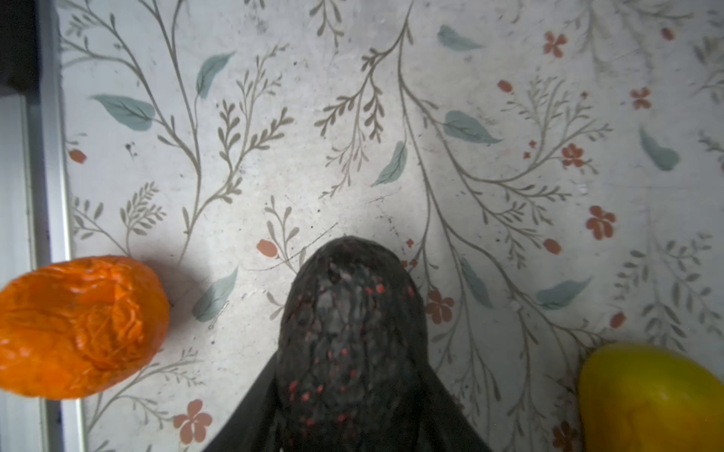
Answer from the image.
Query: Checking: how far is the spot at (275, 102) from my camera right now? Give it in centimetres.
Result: About 13.2 cm.
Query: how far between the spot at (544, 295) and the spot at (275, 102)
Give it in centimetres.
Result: About 16.9 cm.
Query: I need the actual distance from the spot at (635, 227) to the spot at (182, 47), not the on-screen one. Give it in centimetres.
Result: About 25.5 cm.
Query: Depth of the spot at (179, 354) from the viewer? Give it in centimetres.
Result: About 12.5 cm.
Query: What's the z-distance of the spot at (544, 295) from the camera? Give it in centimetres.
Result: About 13.2 cm.
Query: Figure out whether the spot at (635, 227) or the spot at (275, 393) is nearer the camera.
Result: The spot at (275, 393).
